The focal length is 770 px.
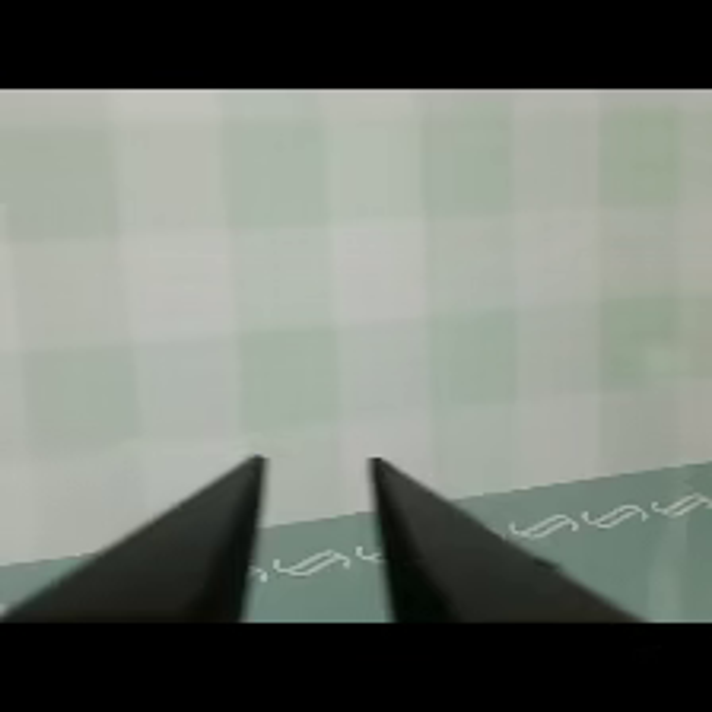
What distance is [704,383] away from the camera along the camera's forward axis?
13.51 inches

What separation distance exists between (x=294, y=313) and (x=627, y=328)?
147 mm

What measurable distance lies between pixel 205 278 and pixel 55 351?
60 millimetres

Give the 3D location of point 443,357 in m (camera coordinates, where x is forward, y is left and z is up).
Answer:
(0.312, -0.046, 0.004)

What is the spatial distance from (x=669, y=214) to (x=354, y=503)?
18.2 cm

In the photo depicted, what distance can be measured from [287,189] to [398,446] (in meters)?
0.112

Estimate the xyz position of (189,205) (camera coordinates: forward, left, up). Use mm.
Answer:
(280, 52, 60)

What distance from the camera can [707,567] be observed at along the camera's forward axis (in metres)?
0.357

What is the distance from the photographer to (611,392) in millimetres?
333

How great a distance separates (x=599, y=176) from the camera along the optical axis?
31.7cm

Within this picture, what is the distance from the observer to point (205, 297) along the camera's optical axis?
0.287 metres

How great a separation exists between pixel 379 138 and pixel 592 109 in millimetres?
92

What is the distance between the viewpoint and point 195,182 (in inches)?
11.02

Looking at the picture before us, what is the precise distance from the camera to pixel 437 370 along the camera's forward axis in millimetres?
312

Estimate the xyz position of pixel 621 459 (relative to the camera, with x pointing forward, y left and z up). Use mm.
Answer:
(339, -128, -40)

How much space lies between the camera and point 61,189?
0.270m

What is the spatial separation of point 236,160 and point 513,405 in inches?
5.93

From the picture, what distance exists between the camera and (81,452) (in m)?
0.284
